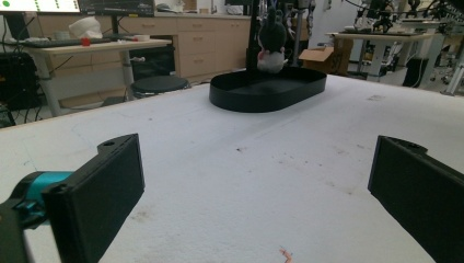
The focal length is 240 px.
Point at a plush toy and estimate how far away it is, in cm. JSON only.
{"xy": [273, 34], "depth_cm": 47.3}
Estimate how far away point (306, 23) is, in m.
3.222
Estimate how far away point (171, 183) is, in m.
0.216
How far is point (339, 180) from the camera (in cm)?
22.5
